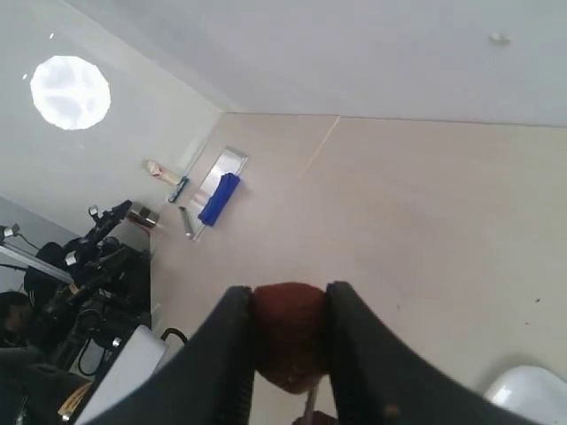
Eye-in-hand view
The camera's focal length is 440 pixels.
**Depth of the point at 120,231 from the viewer? Use metres. Number only.**
2.0

**Pick the farther one: the point at 563,217 or the wrinkled red-brown date at pixel 288,332.**
point at 563,217

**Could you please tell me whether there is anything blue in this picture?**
Yes, there is.

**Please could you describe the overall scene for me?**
The view is tilted and looks across a pale pinkish-beige surface with a light grey area above it. Dark, blurred gripper fingers are in the foreground by a wrinkled reddish-brown object, and a rounded white item is partly visible at the lower right. On the left are a bright round light, some dark equipment and a few small items, one of them blue.

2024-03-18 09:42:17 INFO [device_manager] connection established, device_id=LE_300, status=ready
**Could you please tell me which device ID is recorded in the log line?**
The device ID recorded in the log line is LE_300.

**Say how far the point at 167,218 is from the wrinkled red-brown date at pixel 288,332. Use metres. Number only.**
1.8

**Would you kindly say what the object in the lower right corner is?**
It is a smooth white item with a rounded edge, which looks like a plate or dish, partly out of view.

